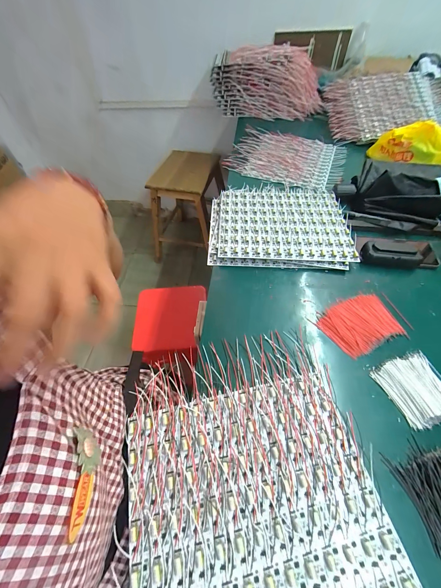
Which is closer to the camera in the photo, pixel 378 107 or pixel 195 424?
pixel 195 424

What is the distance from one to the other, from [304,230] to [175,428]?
462 mm

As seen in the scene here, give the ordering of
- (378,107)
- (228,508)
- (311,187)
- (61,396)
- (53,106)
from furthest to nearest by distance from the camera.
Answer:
1. (53,106)
2. (378,107)
3. (311,187)
4. (228,508)
5. (61,396)

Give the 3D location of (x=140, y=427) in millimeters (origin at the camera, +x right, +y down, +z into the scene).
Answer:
(-109, 182, 326)

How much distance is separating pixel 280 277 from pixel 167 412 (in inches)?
12.60

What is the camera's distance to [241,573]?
251 millimetres

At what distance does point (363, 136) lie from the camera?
76.8 cm

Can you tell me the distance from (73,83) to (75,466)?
154.1cm

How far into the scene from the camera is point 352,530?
270 mm

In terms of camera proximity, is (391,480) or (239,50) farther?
(239,50)

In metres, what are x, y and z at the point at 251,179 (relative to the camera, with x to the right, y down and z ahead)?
(0.092, -0.340, 0.708)

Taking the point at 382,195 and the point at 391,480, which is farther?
the point at 382,195

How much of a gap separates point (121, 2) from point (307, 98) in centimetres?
64.6

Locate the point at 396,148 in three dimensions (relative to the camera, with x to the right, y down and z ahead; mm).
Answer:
(486, -403, 661)

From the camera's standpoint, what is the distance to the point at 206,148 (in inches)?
50.77

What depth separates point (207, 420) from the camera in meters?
0.33

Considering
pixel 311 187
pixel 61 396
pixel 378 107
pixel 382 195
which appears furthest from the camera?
pixel 378 107

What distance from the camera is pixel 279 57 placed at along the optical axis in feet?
2.57

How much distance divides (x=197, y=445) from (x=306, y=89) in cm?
112.5

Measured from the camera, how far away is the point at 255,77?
2.731 feet

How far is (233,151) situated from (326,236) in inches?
18.60

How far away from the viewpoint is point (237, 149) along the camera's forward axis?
0.79m

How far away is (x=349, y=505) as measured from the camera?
0.28 metres
